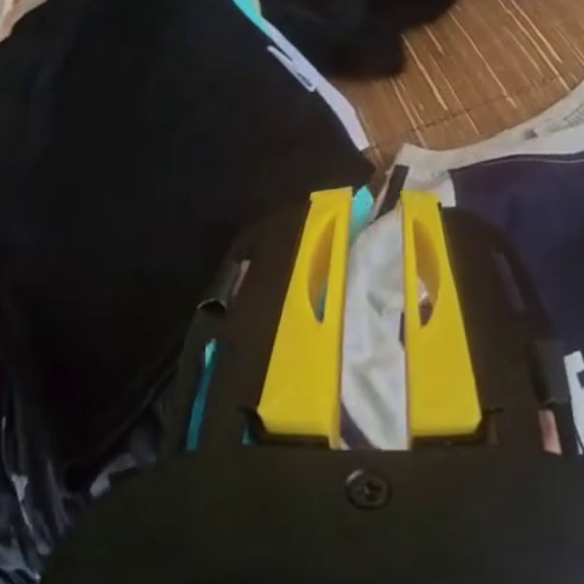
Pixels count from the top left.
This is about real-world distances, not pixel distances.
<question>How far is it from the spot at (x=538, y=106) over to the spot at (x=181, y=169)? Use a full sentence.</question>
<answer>The direct distance between the spot at (x=538, y=106) and the spot at (x=181, y=169) works out to 28.5cm.</answer>
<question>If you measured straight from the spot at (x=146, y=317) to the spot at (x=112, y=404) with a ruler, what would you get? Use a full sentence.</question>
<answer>The actual distance between the spot at (x=146, y=317) and the spot at (x=112, y=404) is close to 7.1cm.</answer>
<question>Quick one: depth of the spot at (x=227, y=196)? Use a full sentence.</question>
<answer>The spot at (x=227, y=196) appears at a camera distance of 23.0cm.</answer>
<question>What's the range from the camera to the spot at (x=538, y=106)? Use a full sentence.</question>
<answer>The image puts the spot at (x=538, y=106) at a depth of 24.2cm.</answer>
